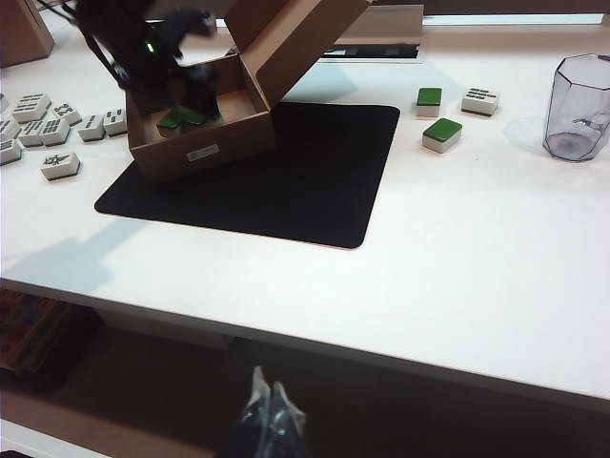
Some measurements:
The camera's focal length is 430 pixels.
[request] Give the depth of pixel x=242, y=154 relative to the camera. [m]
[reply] roughly 0.609 meters
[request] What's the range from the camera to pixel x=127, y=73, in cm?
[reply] roughly 52.3 centimeters
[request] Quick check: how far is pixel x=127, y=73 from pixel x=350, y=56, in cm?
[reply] roughly 42.3 centimeters
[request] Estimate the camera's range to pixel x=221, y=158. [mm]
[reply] roughly 602 millimeters
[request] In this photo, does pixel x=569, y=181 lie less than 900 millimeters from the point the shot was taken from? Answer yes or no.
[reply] yes
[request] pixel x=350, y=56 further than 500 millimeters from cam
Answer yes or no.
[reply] yes
